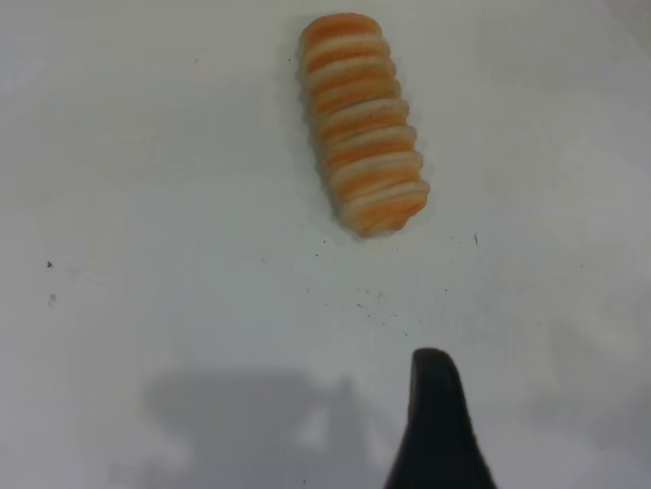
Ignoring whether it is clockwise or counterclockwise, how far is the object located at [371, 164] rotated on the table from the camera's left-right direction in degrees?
77 deg
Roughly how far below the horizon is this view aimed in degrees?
76 deg
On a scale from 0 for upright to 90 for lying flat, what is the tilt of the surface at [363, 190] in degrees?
70 deg
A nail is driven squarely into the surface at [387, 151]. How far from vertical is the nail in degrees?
4 deg
